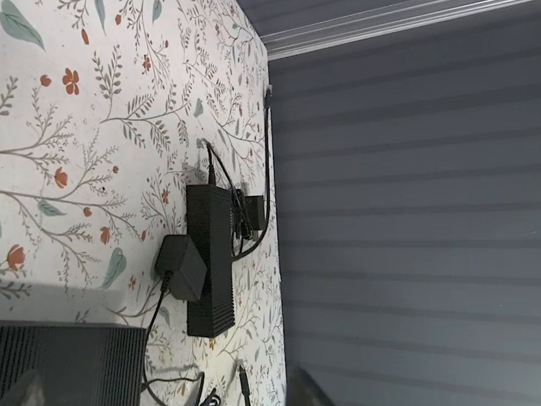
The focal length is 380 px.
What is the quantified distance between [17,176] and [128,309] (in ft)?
0.45

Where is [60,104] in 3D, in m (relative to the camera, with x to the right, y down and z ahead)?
(-0.129, -0.057, 0.206)

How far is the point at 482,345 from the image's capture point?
2.535 feet

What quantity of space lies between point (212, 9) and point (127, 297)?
378mm

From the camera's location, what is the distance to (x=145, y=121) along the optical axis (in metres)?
0.31

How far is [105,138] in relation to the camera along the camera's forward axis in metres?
0.25

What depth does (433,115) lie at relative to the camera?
0.79 metres

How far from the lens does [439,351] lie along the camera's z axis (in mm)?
785

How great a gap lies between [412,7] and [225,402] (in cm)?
70.2

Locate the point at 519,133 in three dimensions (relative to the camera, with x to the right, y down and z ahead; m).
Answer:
(0.393, -0.114, 0.766)

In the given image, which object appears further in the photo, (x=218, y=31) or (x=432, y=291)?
(x=432, y=291)

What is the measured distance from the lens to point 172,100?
0.36m

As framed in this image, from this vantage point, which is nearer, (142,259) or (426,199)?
(142,259)

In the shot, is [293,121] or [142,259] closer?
[142,259]

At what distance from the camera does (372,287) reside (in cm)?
80.7

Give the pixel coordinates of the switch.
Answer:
(44, 375)

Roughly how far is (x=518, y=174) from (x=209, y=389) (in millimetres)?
620

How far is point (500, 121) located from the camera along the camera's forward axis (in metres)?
0.77
